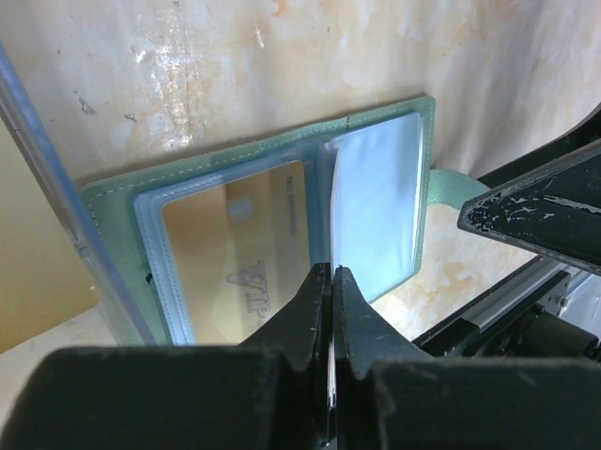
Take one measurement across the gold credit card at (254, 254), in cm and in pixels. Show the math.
Actual span ≈ 5.5 cm
Endpoints: (178, 275), (307, 240)
Span in pixels = √((307 - 178)² + (275 - 240)²) = 134 px
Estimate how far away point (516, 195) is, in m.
0.173
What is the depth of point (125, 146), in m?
0.119
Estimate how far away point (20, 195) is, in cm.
8.4
